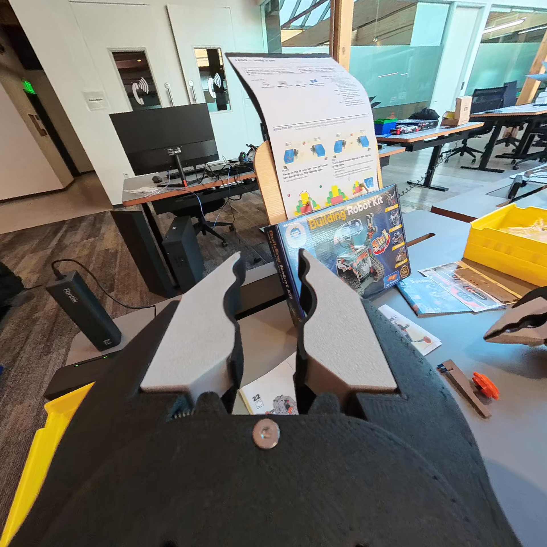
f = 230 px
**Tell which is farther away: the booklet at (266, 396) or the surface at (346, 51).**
It's the surface at (346, 51).

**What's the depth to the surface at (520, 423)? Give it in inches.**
Looks like 12.6 in.

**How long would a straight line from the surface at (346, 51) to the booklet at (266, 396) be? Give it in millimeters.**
Estimated: 3567 mm.

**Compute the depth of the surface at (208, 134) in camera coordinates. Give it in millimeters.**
Depth: 1452 mm.

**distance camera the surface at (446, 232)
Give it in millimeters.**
769 mm, roughly.

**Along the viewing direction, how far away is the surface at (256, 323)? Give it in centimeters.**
Maybe 52.0 cm.

